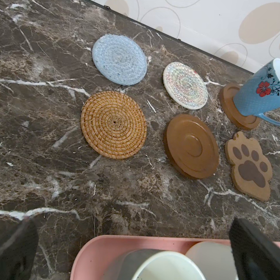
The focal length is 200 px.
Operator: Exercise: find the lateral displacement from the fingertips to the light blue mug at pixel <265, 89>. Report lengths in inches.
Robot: Right by 9.8 inches.
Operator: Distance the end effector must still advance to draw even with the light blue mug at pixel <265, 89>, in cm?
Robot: 28.8 centimetres.
